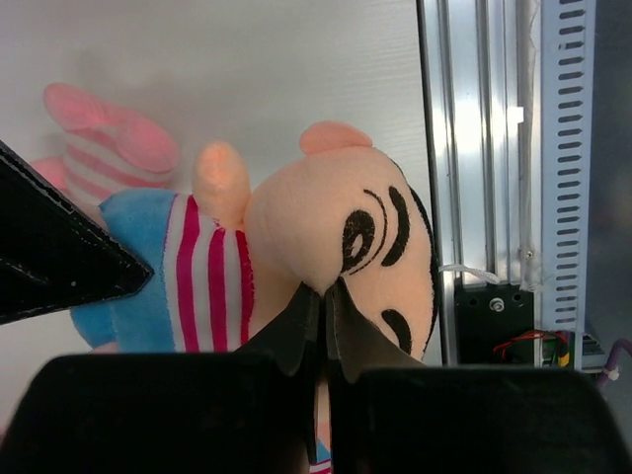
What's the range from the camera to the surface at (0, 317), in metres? Depth: 0.117 m.
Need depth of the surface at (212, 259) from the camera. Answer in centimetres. Estimated at 14.8 cm.
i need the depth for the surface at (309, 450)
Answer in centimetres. The surface at (309, 450) sits about 7.4 cm away.
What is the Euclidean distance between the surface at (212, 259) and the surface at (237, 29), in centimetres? Close to 24.7 cm.
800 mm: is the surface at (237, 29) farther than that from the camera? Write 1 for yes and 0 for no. 0
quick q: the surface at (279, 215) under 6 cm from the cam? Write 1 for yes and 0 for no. 0
